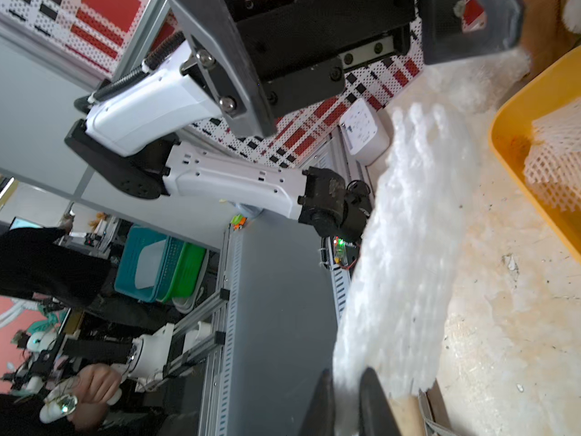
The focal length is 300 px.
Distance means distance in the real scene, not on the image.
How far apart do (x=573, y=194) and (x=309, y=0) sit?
0.331 meters

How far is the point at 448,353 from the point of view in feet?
1.160

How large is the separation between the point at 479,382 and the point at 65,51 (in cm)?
85.3

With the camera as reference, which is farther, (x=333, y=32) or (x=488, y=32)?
(x=333, y=32)

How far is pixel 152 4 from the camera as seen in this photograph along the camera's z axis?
1.879 ft

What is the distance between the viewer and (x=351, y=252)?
54.4 centimetres

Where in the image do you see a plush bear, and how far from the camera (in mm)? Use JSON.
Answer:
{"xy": [569, 2], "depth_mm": 287}

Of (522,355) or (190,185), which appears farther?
(190,185)

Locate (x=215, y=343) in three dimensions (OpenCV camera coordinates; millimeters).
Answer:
(-177, 289, 794)

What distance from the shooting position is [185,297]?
4.383 feet

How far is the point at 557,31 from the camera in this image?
322 millimetres

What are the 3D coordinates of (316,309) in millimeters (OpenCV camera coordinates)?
(54, 161, 572)

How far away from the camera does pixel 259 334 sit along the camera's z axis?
0.693 m

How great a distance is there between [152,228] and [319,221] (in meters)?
0.805

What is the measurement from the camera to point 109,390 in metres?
0.892

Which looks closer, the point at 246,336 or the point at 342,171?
the point at 342,171

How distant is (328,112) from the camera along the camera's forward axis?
73.5 centimetres

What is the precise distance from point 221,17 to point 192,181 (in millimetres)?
342
